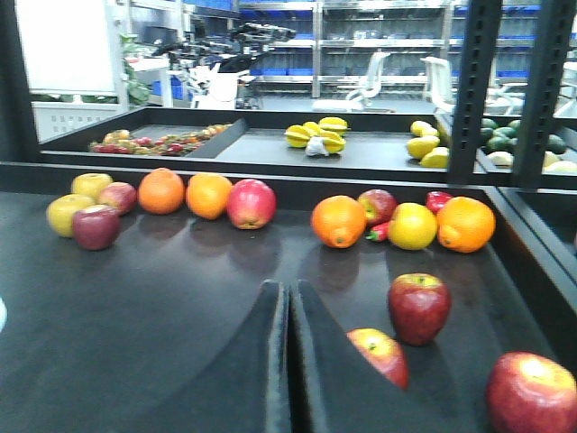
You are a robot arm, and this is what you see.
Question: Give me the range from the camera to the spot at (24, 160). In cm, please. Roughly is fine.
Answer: 111 cm

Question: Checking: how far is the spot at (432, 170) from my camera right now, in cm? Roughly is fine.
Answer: 99 cm

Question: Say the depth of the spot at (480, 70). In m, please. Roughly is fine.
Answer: 0.83 m

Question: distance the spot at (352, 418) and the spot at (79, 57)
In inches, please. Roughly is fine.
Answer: 73 in

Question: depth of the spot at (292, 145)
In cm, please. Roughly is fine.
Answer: 148 cm

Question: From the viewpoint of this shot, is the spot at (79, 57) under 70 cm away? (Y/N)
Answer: N

